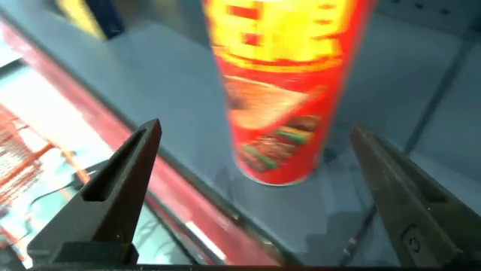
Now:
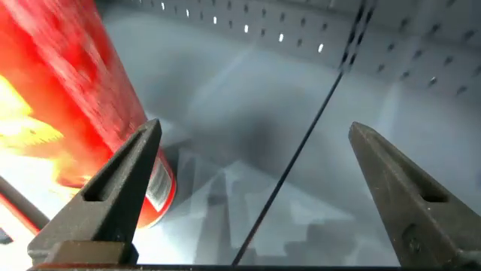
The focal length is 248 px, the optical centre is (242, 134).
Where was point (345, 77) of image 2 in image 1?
[469, 47]
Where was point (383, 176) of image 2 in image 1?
on the gripper
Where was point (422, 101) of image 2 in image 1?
out of view
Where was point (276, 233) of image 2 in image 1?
hidden
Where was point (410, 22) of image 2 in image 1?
out of view
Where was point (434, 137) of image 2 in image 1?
out of view
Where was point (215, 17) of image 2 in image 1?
out of view
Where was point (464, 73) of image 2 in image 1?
out of view
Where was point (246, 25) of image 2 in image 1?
out of view
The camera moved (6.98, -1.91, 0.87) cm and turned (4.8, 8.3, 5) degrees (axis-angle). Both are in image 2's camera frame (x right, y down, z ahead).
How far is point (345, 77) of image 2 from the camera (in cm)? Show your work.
Match in image 1: (469, 47)
Lens distortion: small
Corrected for the turn = (469, 47) rotated by (-4.8, -8.3, -5) degrees = (400, 62)
Parallax in x = 400 − 345 = 55 px
Pixels from centre = 400 − 242 = 158 px
Depth = (focal length × move right − pixels from centre × move ahead) / parallax = (248 × 6.98 − 158 × 0.87) / 55 = (1731.04 − 137.46) / 55 = 1593.58 / 55 = 29.0 cm
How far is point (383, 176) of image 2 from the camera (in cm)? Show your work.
Match in image 1: it moves with the camera, so can't triangulate
Estimated depth ≈ 9.5 cm
